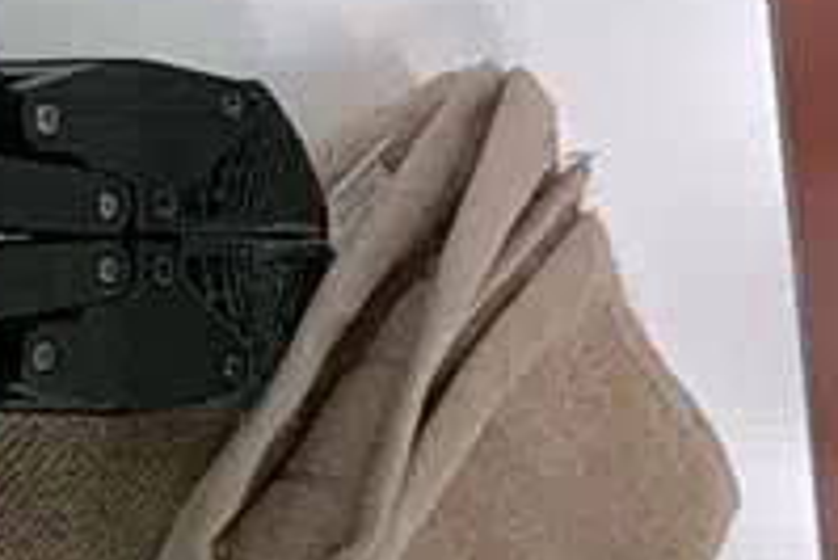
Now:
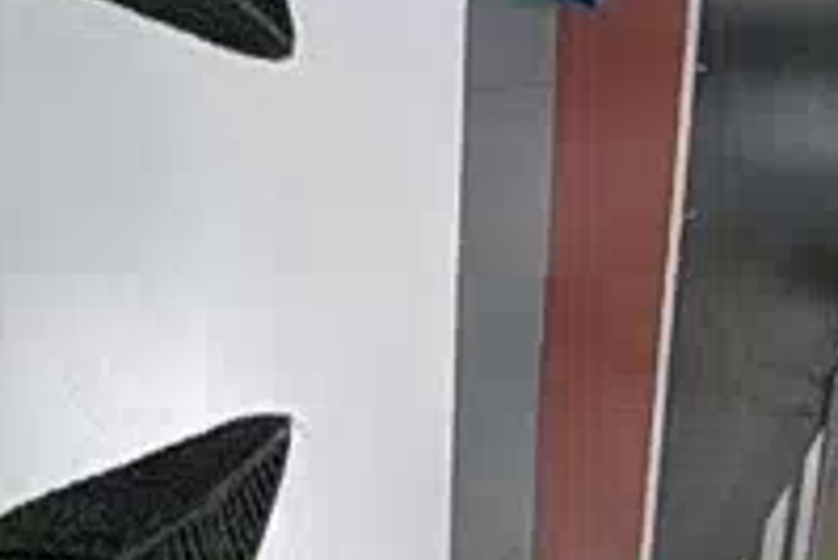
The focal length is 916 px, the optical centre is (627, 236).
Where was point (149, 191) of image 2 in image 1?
out of view
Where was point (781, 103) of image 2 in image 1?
out of view
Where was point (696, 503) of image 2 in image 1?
out of view
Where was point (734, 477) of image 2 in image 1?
out of view
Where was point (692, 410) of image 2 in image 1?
out of view
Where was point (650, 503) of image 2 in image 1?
out of view
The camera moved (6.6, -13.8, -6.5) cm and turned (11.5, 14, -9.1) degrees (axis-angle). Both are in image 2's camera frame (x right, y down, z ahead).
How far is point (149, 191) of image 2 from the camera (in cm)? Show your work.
Same point in image 1: out of view, so can't triangulate
Depth ≈ 31.0 cm
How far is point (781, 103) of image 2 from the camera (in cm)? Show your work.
Same point in image 1: out of view, so can't triangulate
Depth ≈ 419.8 cm
